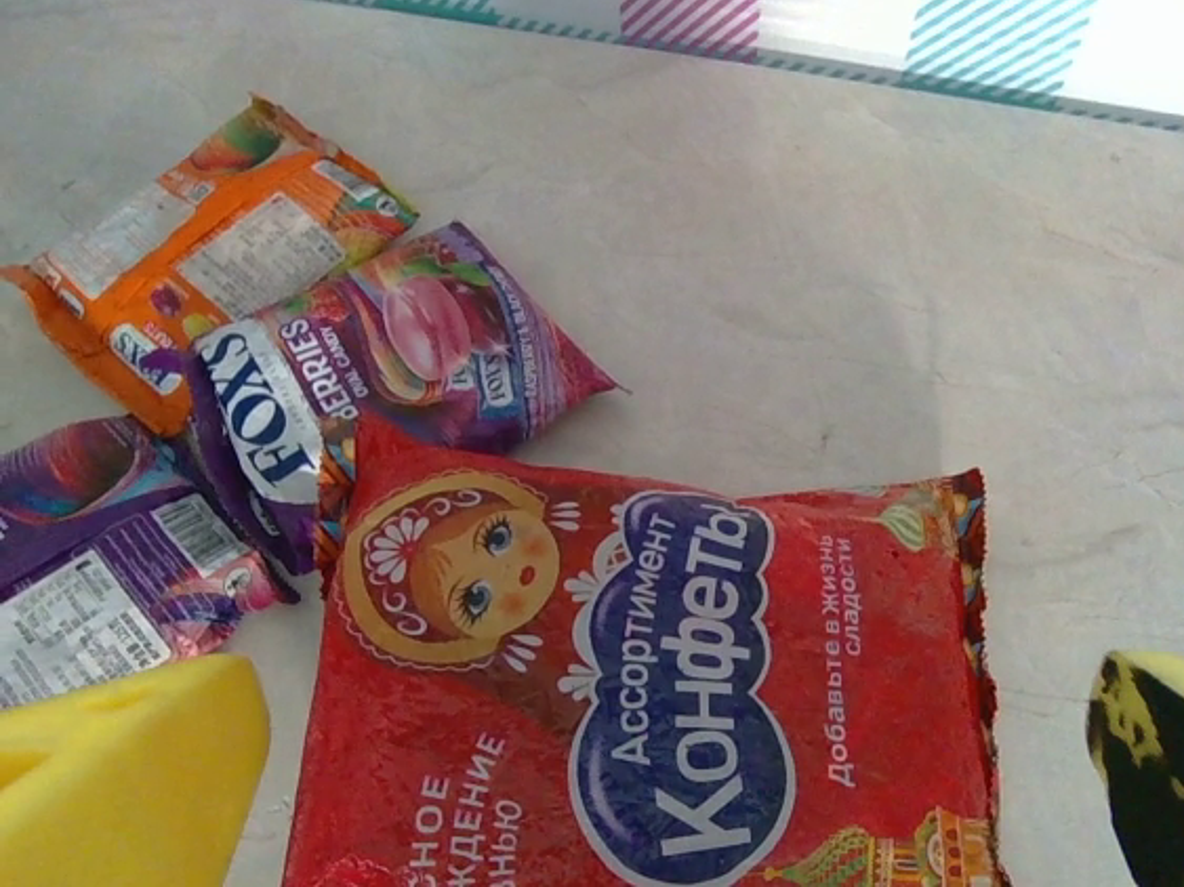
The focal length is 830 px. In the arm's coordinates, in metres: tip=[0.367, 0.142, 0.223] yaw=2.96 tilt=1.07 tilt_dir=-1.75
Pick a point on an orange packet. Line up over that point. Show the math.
Orange packet: pixel (268, 209)
Going straight down, the gripper lands at: (682, 846)
Offset right in the picture ≈ -0.191 m
Offset up in the picture ≈ 0.268 m
Picture right, in the arm's axes = (cos(yaw), sin(yaw)) = (cos(2.96), sin(2.96)) = (-0.984, 0.181)
Picture up, in the arm's axes = (-sin(yaw), cos(yaw)) = (-0.181, -0.984)
Move = offset right × picture right + offset up × picture up = -0.191 × (-0.984, 0.181) + 0.268 × (-0.181, -0.984) = (0.139, -0.298) m
Goal = tip + move = (0.367, 0.142) + (0.139, -0.298) = (0.506, -0.156) m
Distance to move = √(0.139² + (-0.298)²) = 0.329 m
Lined up before moving (within 0.02 m)? 0.329 ≥ 0.02, so no
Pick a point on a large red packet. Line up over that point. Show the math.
Large red packet: pixel (592, 677)
Going straight down, the gripper lands at: (682, 846)
Offset right in the picture ≈ -0.025 m
Offset up in the picture ≈ 0.043 m
Picture right, in the arm's axes = (cos(yaw), sin(yaw)) = (cos(2.96), sin(2.96)) = (-0.984, 0.181)
Picture up, in the arm's axes = (-sin(yaw), cos(yaw)) = (-0.181, -0.984)
Move = offset right × picture right + offset up × picture up = -0.025 × (-0.984, 0.181) + 0.043 × (-0.181, -0.984) = (0.017, -0.047) m
Goal = tip + move = (0.367, 0.142) + (0.017, -0.047) = (0.384, 0.095) m
Distance to move = √(0.017² + (-0.047)²) = 0.050 m
Lined up before moving (within 0.02 m)? 0.050 ≥ 0.02, so no
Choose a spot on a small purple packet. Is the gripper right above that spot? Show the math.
Small purple packet: pixel (129, 576)
Going straight down, the gripper lands at: (682, 846)
Offset right in the picture ≈ -0.192 m
Offset up in the picture ≈ 0.087 m
Picture right, in the arm's axes = (cos(yaw), sin(yaw)) = (cos(2.96), sin(2.96)) = (-0.984, 0.181)
Picture up, in the arm's axes = (-sin(yaw), cos(yaw)) = (-0.181, -0.984)
Move = offset right × picture right + offset up × picture up = -0.192 × (-0.984, 0.181) + 0.087 × (-0.181, -0.984) = (0.173, -0.120) m
Goal = tip + move = (0.367, 0.142) + (0.173, -0.120) = (0.540, 0.022) m
Distance to move = √(0.173² + (-0.120)²) = 0.211 m
Lined up (within 0.02 m)? 0.211 ≥ 0.02, so no
